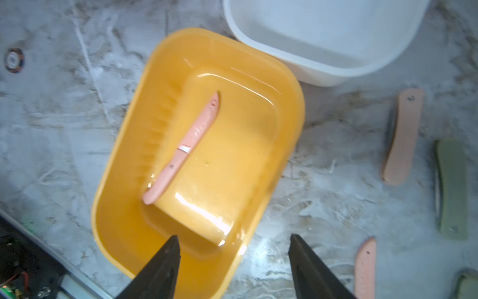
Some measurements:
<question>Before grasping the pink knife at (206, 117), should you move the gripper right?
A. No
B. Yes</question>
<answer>A.</answer>
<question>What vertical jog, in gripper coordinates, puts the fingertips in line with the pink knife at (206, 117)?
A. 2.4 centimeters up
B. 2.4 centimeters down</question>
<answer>A.</answer>
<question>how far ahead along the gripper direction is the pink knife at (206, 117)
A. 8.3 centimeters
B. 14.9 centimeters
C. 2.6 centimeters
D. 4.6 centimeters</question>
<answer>B.</answer>
